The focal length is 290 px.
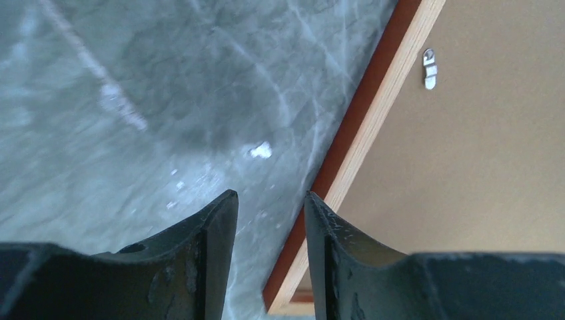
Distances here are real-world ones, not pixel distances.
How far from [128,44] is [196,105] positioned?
0.130 feet

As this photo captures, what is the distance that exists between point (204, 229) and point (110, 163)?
9.0 cm

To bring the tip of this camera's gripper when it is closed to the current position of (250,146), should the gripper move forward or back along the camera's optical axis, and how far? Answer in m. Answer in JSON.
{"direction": "forward", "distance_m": 0.020}

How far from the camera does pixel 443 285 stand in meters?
0.03

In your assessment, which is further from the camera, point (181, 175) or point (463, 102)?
point (463, 102)

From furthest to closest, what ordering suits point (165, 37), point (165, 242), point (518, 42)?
point (518, 42) → point (165, 37) → point (165, 242)

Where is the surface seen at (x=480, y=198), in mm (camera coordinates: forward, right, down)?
(261, 182, 33)

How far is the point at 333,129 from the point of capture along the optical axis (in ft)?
0.59

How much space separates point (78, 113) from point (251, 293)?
175 mm

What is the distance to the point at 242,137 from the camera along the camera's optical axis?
165 mm

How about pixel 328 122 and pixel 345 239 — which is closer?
pixel 345 239

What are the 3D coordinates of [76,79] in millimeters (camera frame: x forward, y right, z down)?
(128, -92, -37)

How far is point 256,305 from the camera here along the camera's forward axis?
237mm

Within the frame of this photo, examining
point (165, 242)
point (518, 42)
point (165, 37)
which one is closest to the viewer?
point (165, 242)

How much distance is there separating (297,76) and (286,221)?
0.329 feet

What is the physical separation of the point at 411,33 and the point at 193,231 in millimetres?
144

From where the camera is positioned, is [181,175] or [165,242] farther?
[181,175]

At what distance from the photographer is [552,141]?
0.844ft

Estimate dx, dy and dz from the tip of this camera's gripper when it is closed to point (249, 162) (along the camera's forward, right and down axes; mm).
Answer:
(25, -13, -17)

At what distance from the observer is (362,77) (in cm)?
17.1

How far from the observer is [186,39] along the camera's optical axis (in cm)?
13.4

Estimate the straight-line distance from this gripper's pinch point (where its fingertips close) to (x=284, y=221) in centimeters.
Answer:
6.0

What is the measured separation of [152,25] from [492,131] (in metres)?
0.25

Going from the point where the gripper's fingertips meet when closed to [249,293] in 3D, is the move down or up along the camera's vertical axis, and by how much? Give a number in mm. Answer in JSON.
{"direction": "down", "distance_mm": 88}

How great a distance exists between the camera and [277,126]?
0.553 feet

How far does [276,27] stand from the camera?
14.3 centimetres

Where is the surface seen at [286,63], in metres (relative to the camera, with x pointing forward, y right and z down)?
(0.153, 0.003, -0.053)
